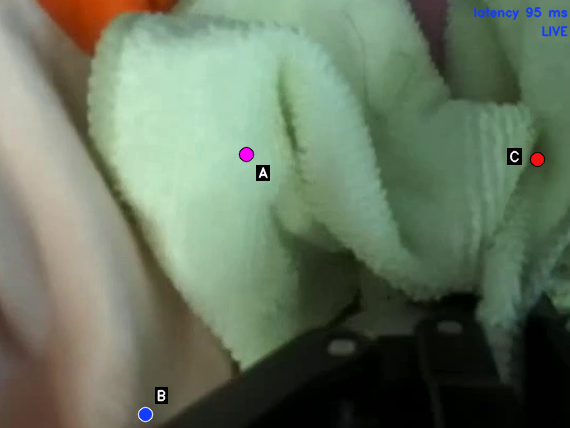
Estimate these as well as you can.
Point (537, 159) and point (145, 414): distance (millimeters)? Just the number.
84

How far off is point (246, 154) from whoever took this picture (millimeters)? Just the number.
139

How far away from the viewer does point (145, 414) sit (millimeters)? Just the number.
138

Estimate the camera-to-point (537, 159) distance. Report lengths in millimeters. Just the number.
139

